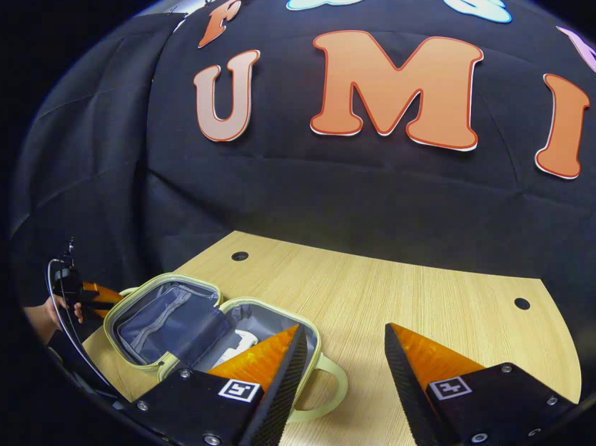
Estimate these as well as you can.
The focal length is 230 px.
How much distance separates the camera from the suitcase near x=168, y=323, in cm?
roughly 39 cm
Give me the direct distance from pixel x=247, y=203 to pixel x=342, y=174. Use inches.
roughly 13 in
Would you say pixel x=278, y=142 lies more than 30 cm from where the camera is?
yes
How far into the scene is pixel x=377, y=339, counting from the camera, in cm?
roughly 37 cm
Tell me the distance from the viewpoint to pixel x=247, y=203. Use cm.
roughly 70 cm
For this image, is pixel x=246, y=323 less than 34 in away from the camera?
yes
